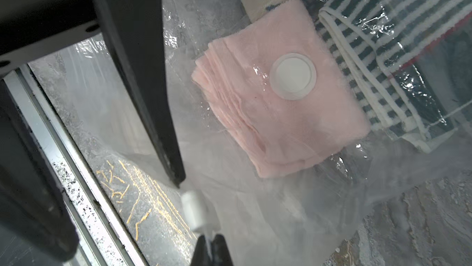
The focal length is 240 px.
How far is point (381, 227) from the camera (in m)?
0.282
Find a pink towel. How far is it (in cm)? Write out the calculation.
Pixel: (280, 112)
Endpoints: (241, 30), (316, 164)
Apparent size = sqrt((316 - 241)^2 + (164 - 30)^2) = 154 px
True size ≈ 18.0 cm
Depth = focal length * true size / apparent size = 240 * 18.0 / 154 = 28.1 cm
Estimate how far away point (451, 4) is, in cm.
30.0
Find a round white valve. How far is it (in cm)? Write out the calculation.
Pixel: (292, 76)
Endpoints: (276, 93), (310, 59)
Apparent size = sqrt((310 - 276)^2 + (93 - 59)^2) = 48 px
True size ≈ 5.5 cm
Depth = focal length * true size / apparent size = 240 * 5.5 / 48 = 27.5 cm
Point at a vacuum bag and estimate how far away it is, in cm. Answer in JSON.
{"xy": [287, 219], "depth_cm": 29.2}
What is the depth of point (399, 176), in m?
0.290
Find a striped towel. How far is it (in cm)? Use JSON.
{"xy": [415, 53], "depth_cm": 30.3}
